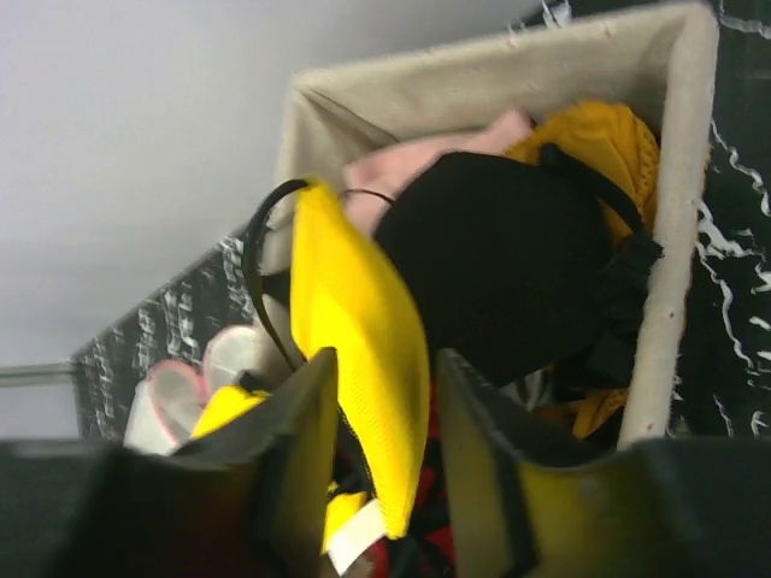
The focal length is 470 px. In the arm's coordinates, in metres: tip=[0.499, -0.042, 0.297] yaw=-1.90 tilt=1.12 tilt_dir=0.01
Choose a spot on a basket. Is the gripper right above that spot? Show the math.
Basket: pixel (482, 54)
Spot straight below the gripper: (495, 356)
Offset right in the picture ≈ -0.003 m
Offset up in the picture ≈ 0.162 m
Picture right, in the arm's axes = (cos(yaw), sin(yaw)) = (cos(-1.90), sin(-1.90)) = (-0.323, -0.946)
Picture up, in the arm's axes = (-sin(yaw), cos(yaw)) = (0.946, -0.323)
Move = offset right × picture right + offset up × picture up = -0.003 × (-0.323, -0.946) + 0.162 × (0.946, -0.323) = (0.154, -0.049) m
Goal = tip + move = (0.499, -0.042) + (0.154, -0.049) = (0.653, -0.091) m
Length of the move = √(0.154² + (-0.049)²) = 0.162 m
Lined up (within 0.02 m)? 0.162 ≥ 0.02, so no
